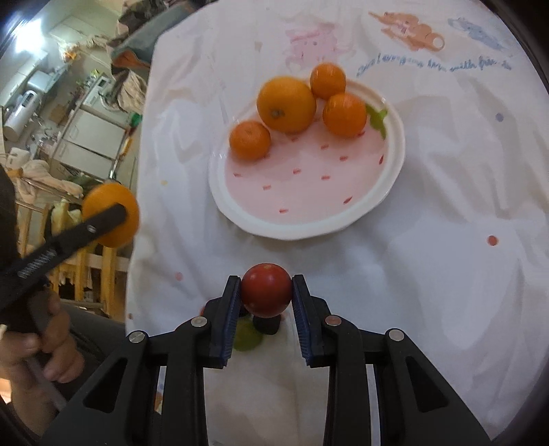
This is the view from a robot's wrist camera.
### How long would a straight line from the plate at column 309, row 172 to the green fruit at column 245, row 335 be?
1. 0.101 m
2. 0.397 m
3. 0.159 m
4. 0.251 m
3

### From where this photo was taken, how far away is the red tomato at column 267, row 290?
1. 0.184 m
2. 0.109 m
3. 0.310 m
2

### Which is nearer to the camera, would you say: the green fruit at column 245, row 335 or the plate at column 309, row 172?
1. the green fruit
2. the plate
1

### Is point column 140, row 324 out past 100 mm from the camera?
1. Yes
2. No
1

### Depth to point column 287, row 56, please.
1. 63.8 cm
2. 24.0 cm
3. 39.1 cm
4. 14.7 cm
2

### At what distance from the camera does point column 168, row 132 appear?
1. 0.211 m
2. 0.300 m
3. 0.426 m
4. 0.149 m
2

